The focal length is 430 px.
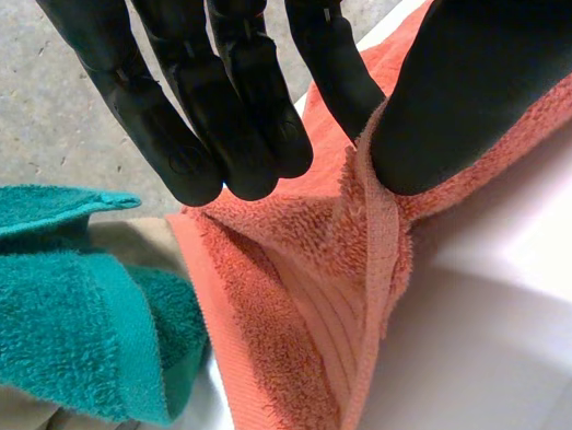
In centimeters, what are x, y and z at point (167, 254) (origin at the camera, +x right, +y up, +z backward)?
(-7.0, -2.3, -25.6)

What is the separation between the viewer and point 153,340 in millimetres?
162

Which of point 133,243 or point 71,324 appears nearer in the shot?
point 71,324

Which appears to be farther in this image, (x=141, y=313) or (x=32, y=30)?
(x=32, y=30)

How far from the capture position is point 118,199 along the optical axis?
0.708ft

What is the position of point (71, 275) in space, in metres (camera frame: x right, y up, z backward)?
(-0.085, -0.024, -0.172)

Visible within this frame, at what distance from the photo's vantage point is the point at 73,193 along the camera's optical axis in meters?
0.231

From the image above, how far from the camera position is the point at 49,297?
158 mm

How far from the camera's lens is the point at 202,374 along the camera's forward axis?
0.225m

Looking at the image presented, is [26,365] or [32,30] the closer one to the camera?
[26,365]

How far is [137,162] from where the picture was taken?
58.0 cm

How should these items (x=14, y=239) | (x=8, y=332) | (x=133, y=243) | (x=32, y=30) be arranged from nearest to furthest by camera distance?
(x=8, y=332), (x=14, y=239), (x=133, y=243), (x=32, y=30)

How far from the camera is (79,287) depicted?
0.165 meters

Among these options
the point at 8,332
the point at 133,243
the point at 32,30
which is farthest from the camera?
the point at 32,30

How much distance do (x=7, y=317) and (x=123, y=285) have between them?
0.131ft

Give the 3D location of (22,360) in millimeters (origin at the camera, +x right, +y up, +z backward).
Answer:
(-87, -48, -144)

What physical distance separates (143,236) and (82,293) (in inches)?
3.94

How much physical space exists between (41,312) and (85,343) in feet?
0.062

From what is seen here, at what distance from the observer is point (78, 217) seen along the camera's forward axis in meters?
0.216

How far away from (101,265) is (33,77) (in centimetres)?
44.6

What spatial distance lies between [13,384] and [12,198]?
0.109 m

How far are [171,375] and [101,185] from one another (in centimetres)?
42.6

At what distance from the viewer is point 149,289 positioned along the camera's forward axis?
227 mm
